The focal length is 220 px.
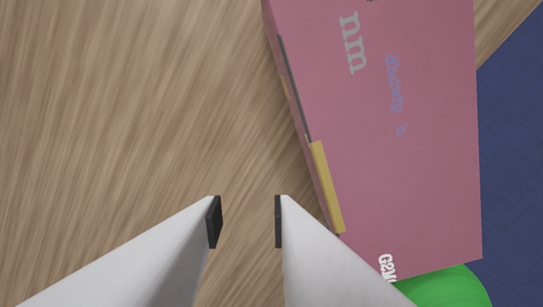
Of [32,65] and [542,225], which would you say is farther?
[542,225]

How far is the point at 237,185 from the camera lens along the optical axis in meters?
0.144

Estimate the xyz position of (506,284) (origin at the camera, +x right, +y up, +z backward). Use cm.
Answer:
(18.7, -10.5, -17.7)

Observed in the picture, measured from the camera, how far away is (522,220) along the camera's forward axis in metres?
0.157

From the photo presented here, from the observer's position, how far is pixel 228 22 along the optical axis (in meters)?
0.114

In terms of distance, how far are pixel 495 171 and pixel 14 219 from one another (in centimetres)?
31.9

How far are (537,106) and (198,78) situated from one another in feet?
0.647

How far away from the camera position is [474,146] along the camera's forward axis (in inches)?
3.19

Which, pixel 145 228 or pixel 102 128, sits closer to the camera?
pixel 102 128

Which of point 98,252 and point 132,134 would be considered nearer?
point 132,134

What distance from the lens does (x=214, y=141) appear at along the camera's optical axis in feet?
0.439

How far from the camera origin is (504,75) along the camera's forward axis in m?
0.124

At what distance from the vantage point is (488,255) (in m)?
0.167

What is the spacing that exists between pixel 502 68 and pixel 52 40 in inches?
9.53

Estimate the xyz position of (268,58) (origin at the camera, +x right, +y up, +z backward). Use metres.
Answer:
(-0.002, 0.051, -0.119)

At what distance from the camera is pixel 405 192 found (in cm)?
8.7

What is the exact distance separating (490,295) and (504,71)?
0.178 m
